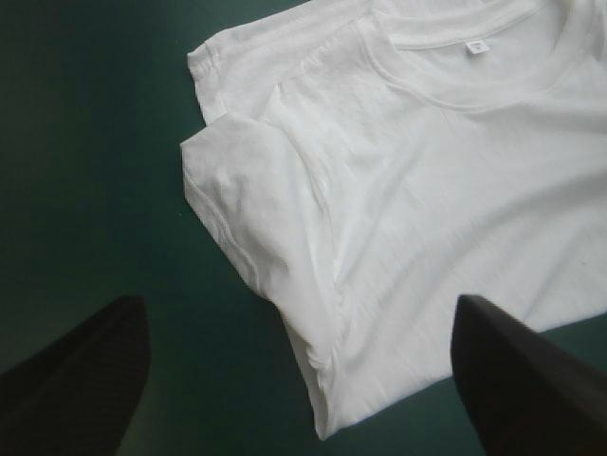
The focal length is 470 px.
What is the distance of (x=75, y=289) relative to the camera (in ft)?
1.11

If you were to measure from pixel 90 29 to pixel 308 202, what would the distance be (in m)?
0.23

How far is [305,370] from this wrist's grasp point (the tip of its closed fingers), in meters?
0.22

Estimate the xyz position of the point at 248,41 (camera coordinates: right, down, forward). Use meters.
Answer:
(-0.042, -0.132, 0.379)

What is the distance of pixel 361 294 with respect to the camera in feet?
1.10

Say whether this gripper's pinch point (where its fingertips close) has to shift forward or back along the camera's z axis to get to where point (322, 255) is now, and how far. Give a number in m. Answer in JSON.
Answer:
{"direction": "forward", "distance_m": 0.209}

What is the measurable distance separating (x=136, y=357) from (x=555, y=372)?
3.45 inches

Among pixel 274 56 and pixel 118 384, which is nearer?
pixel 118 384

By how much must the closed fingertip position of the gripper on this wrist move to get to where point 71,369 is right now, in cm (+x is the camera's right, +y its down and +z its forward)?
(-4.2, -0.3, -3.7)

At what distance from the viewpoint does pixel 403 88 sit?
0.38 m

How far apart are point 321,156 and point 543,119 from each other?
0.588ft

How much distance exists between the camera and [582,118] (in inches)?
14.70

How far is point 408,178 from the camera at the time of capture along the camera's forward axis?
1.179 feet

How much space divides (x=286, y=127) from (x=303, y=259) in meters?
0.11

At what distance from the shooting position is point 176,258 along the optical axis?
1.138 feet

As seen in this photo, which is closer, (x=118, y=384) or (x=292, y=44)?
(x=118, y=384)

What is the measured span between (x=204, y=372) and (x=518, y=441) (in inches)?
10.84

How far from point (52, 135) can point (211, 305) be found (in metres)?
0.18

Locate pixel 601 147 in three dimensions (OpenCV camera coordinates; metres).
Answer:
(0.236, -0.045, 0.370)

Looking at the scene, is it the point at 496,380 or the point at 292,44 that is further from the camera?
the point at 292,44

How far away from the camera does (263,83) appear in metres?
0.37

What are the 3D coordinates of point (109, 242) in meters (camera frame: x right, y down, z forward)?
(-0.140, 0.028, 0.347)

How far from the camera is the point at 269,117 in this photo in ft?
1.19

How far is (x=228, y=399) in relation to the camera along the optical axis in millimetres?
328

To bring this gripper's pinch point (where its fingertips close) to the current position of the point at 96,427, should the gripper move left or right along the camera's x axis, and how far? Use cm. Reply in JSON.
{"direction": "left", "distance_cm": 4.1}
